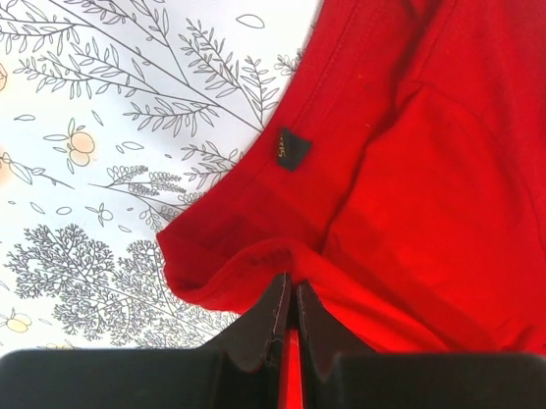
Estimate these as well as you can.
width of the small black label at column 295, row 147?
1.3 centimeters.
